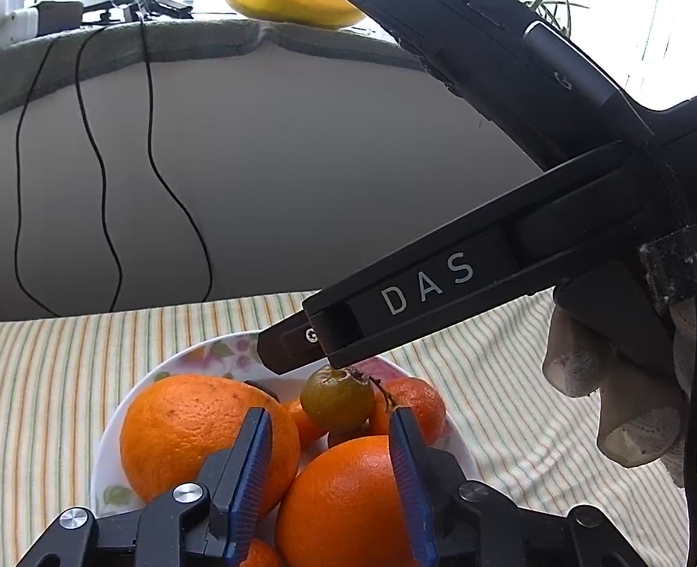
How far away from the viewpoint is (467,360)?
277mm

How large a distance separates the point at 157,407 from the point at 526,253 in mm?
125

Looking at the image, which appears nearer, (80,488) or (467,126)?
(80,488)

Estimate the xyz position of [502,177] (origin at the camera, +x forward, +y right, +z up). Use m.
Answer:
(0.516, 0.219, 0.154)

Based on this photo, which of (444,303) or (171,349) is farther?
(171,349)

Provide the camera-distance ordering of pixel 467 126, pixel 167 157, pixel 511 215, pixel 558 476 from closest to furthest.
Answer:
1. pixel 511 215
2. pixel 558 476
3. pixel 167 157
4. pixel 467 126

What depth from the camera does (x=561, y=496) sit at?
0.193 metres

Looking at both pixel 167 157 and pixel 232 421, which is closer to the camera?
pixel 232 421

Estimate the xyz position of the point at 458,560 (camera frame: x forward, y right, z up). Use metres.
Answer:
(0.062, 0.023, -0.054)

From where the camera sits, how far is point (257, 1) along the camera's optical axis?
314 mm

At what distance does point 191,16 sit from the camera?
384mm

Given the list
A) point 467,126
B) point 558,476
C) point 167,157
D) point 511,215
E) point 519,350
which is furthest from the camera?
point 467,126

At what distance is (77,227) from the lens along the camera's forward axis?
13.07 inches

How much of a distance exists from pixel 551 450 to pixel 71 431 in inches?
11.85

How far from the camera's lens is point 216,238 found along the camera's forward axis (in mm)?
426

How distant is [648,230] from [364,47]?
37.3cm

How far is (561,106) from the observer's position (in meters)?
0.072

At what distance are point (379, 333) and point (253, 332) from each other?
0.145 metres

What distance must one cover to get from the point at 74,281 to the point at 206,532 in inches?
16.21

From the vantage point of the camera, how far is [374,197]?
1.525 feet

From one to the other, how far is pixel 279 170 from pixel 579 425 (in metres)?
0.370

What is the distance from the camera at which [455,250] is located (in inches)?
2.91

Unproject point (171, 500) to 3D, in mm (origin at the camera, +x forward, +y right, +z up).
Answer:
(69, -38, -46)
